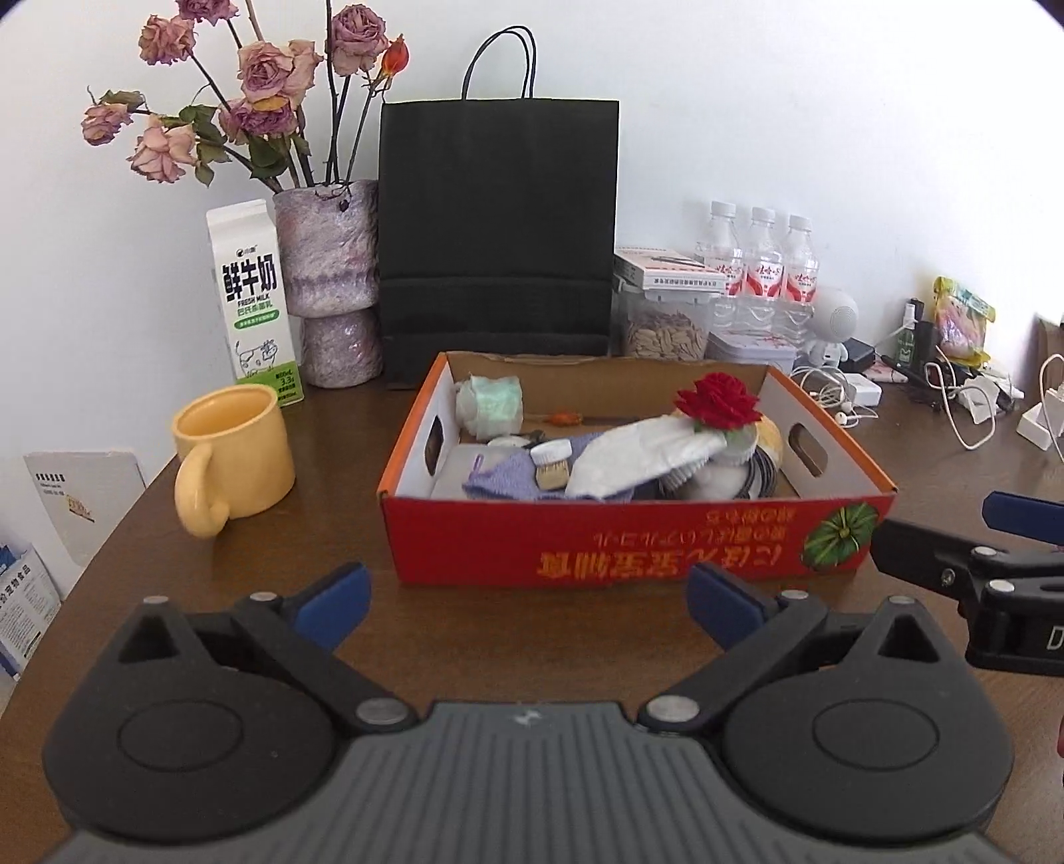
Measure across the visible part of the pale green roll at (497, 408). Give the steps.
Physical size ≈ 6.1 cm
Endpoints: (455, 408), (523, 408)
Apparent size = 523 − 455 = 68 px
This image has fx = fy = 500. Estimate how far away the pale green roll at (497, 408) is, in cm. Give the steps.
Depth = focal length × physical size ÷ apparent size = 500 × 6.1 ÷ 68 = 44.9 cm
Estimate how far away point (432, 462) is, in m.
0.360
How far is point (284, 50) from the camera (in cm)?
29.7
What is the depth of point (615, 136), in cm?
43.4
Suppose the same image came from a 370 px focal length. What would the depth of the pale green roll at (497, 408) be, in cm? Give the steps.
Depth = focal length × physical size ÷ apparent size = 370 × 6.1 ÷ 68 = 33.2 cm
